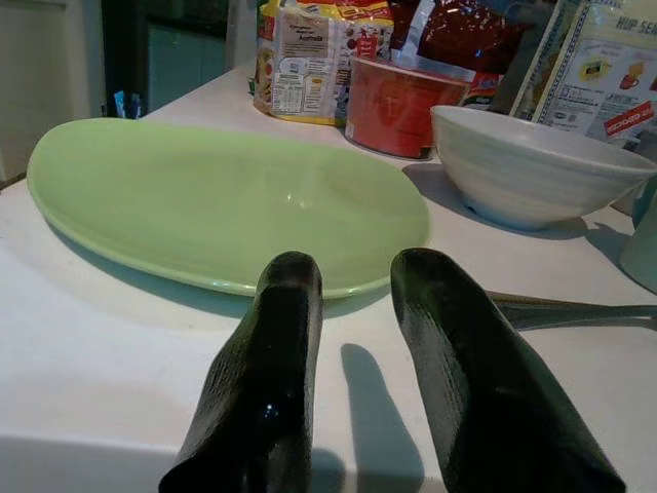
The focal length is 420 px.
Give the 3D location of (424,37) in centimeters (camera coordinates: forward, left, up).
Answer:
(48.1, -11.3, 23.9)

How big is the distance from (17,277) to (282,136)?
0.304m

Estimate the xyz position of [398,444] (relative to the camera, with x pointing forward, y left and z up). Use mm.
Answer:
(122, -21, -59)

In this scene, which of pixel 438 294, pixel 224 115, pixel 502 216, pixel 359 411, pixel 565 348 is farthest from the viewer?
pixel 224 115

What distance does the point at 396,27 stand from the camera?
49.0 cm

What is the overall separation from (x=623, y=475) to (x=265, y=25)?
0.489m

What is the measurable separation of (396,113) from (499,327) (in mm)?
366

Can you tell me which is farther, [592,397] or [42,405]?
[592,397]

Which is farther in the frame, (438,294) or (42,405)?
(42,405)

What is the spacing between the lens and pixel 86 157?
239mm

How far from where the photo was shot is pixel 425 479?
0.113 metres

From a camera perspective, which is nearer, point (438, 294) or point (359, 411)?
point (438, 294)

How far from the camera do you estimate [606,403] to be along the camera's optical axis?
0.153 meters

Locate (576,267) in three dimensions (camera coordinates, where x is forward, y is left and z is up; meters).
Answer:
(0.268, -0.162, -0.016)

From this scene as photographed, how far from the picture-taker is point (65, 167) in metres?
0.219

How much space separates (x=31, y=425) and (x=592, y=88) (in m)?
0.496

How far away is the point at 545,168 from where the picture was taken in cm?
25.2

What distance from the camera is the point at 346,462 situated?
0.113 meters

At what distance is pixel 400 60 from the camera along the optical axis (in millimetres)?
500

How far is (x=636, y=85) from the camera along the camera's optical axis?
0.406m

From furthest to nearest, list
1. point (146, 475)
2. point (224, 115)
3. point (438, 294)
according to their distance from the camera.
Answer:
point (224, 115)
point (146, 475)
point (438, 294)

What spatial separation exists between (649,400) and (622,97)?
367 mm

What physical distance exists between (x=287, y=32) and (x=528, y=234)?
1.058ft
